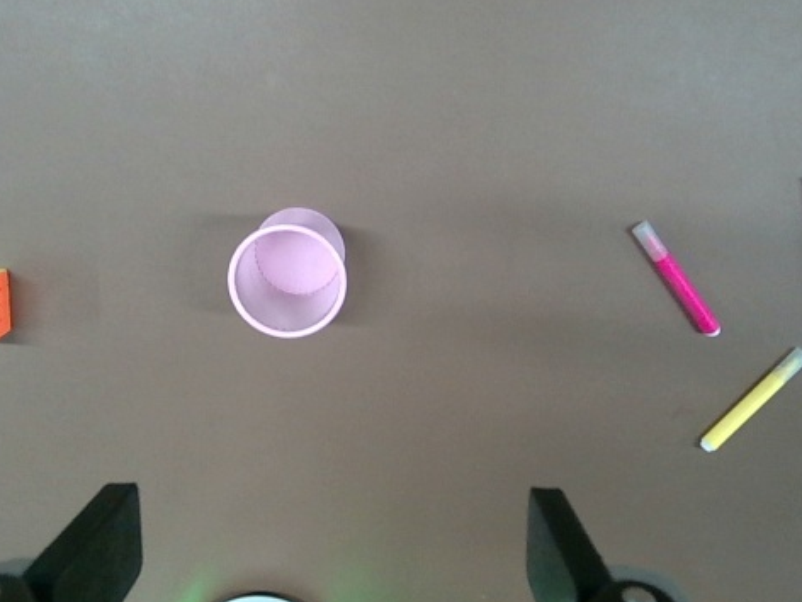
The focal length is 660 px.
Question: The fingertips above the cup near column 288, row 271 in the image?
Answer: No.

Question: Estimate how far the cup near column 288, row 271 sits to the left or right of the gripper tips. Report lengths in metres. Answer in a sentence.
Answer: To line the gripper up with the cup near column 288, row 271, it needs to move 0.069 m to the left.

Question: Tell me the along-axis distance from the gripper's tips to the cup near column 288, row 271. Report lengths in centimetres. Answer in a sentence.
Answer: Looking down the gripper's axis, the fingertips are behind the cup near column 288, row 271 by 42.3 cm.

